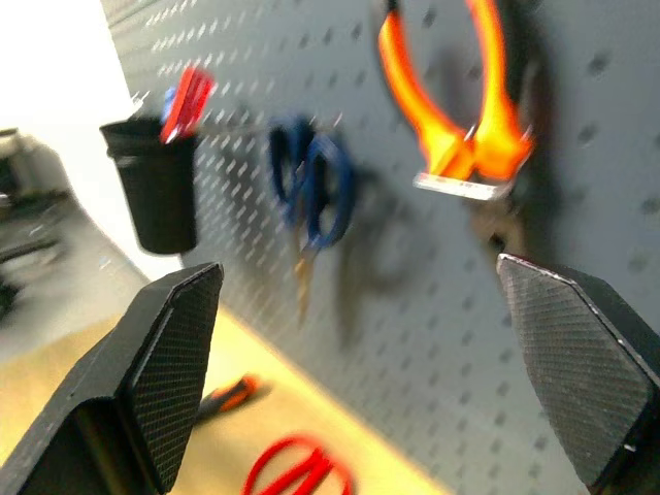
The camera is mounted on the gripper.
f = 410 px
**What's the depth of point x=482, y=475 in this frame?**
10.8 inches

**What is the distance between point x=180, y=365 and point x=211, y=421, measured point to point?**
15.2 inches

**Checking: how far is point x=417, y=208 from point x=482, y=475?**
7.5 inches

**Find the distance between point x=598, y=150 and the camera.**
5.9 inches

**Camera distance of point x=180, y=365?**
2.9 inches

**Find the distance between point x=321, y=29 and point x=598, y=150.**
6.4 inches

